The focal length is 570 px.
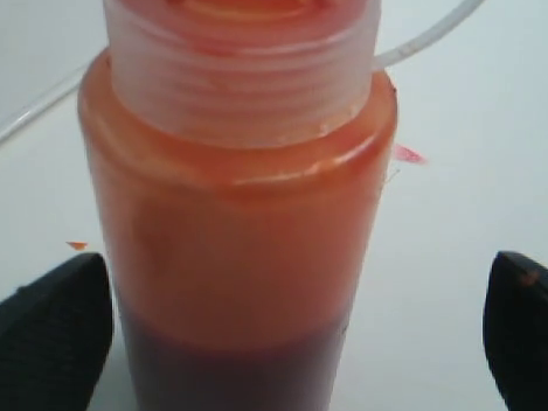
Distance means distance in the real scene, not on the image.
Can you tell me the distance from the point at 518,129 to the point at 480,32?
0.405 ft

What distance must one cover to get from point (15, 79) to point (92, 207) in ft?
0.415

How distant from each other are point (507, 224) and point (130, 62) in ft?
0.840

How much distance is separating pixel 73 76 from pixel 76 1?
10.3 cm

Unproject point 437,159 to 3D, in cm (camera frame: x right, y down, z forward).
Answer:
(9.8, -2.8, 34.2)

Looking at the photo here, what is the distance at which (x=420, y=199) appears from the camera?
1.041ft

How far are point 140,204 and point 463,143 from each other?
0.280 metres

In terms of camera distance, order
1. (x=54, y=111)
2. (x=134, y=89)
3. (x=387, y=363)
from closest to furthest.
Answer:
(x=134, y=89) → (x=387, y=363) → (x=54, y=111)

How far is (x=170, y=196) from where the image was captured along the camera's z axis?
0.112 meters

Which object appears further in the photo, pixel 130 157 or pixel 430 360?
pixel 430 360

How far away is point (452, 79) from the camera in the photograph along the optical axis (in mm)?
402

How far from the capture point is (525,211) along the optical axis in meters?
0.316

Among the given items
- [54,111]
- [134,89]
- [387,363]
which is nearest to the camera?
[134,89]

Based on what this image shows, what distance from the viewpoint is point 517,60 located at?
426 mm

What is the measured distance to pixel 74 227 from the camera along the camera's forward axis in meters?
0.287

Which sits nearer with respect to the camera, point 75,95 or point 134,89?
point 134,89

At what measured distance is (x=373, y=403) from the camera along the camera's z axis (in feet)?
0.772

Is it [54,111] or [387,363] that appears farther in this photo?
[54,111]

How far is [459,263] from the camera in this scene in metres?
0.288

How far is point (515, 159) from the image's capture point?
347mm

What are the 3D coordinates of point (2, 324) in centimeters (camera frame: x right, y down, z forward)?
(-4.0, 1.7, 8.8)

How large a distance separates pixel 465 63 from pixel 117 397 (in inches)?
12.93

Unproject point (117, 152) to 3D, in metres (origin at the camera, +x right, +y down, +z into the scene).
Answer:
(-0.031, -0.010, 0.113)
